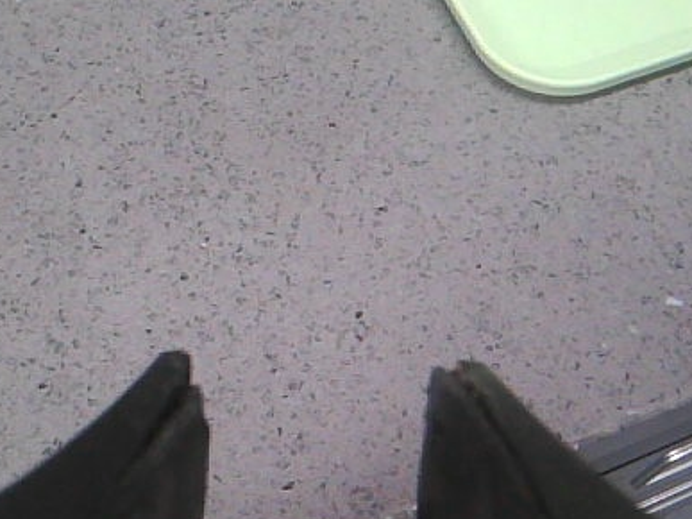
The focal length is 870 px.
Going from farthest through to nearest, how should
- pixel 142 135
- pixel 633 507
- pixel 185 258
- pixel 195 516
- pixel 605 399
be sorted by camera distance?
pixel 142 135
pixel 185 258
pixel 605 399
pixel 195 516
pixel 633 507

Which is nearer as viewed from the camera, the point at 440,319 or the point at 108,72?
the point at 440,319

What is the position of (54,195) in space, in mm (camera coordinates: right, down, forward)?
(-103, -22, 308)

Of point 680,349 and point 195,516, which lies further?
point 680,349

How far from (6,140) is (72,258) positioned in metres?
0.06

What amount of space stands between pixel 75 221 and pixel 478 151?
145 mm

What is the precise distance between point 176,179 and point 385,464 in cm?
12.4

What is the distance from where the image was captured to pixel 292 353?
11.10 inches

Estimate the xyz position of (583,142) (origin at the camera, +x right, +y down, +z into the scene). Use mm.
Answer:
(87, -43, 322)

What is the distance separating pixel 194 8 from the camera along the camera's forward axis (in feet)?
1.15

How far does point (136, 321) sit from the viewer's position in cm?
28.6

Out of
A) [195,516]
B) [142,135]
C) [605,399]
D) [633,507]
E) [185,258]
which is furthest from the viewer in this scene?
[142,135]

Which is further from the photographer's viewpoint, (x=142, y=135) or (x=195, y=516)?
(x=142, y=135)

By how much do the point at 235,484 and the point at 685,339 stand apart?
0.15m

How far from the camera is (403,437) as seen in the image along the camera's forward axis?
0.885 feet

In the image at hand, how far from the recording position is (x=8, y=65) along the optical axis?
335 millimetres

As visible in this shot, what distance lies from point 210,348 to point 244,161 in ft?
0.24

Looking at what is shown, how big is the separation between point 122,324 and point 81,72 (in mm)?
109

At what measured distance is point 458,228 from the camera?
0.998 feet

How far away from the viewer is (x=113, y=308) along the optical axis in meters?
0.29

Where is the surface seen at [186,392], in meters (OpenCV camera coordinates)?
(-0.019, 0.016, 0.107)

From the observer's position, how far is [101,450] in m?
0.09

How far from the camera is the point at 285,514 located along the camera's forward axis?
0.849 feet
